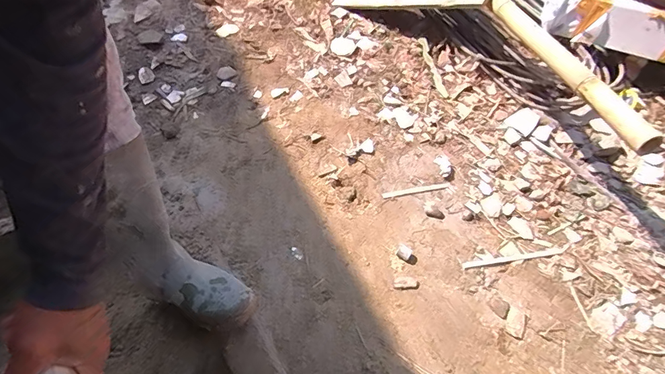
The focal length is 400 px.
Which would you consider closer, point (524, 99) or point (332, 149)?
point (332, 149)

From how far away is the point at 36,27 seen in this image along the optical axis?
0.282 m

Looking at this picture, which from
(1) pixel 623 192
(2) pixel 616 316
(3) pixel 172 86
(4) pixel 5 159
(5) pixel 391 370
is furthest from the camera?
(3) pixel 172 86

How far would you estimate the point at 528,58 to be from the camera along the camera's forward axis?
4.408 ft

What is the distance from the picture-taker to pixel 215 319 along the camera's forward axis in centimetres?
69.0

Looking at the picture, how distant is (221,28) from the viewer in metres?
1.511

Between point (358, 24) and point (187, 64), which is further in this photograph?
point (358, 24)

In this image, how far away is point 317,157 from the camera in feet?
3.819

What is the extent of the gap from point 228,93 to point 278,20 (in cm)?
43.5

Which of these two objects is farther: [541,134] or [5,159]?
[541,134]

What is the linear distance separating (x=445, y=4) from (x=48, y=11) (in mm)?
1346

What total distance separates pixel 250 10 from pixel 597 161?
1.345m

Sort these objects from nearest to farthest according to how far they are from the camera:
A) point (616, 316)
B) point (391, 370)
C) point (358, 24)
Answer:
point (391, 370) < point (616, 316) < point (358, 24)

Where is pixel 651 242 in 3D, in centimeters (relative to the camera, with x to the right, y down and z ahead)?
(83.9, 14.6, 105.8)

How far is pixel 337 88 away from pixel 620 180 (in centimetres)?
91.0

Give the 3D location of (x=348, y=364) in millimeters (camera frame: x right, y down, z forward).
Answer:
(32, 363, 824)

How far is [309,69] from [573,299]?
1035mm

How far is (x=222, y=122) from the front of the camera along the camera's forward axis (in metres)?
1.240

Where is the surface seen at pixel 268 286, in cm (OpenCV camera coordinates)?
(-14.6, 22.7, 91.4)

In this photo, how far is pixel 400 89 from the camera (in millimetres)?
1359

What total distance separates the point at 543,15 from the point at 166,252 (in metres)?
1.446

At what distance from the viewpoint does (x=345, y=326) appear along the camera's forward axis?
87.6cm

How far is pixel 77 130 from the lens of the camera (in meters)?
0.327
